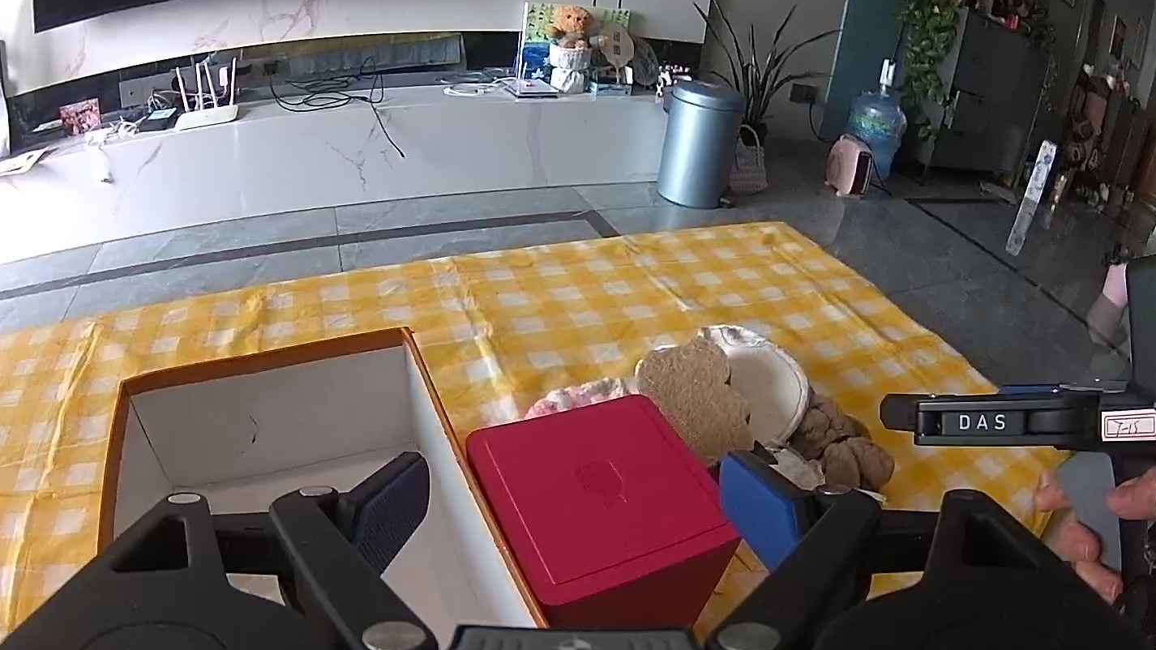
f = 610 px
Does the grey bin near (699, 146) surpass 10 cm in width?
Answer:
yes
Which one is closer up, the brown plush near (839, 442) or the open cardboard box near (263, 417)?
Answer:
the open cardboard box
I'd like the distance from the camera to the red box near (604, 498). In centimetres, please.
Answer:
about 30.0 cm
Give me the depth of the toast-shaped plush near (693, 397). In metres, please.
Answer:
about 0.461 m
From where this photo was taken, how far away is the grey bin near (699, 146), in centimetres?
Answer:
about 188.7 cm
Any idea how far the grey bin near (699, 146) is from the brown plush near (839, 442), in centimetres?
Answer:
about 158.1 cm
